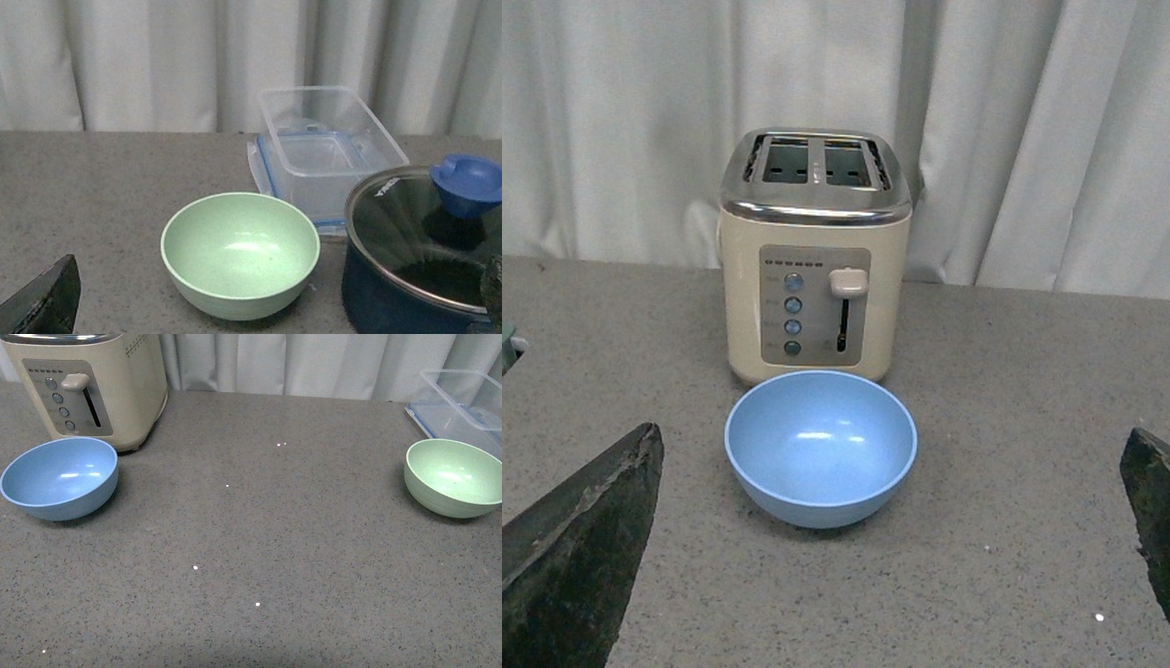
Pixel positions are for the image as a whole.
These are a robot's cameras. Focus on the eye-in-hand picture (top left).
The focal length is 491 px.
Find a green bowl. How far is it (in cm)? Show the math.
Position in the image: (238, 254)
Edge pixels: (169, 219), (303, 287)
Apparent size = sqrt((303 - 169)**2 + (287 - 219)**2) = 150 px
Physical size ~ 13.3 cm
Depth = focal length * physical size / apparent size = 491 * 13.3 / 150 = 43.5 cm
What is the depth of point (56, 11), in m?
0.622
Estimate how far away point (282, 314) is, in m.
0.424
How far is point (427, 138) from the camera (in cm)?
71.7
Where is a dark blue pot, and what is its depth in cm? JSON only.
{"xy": [416, 318], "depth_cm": 33.9}
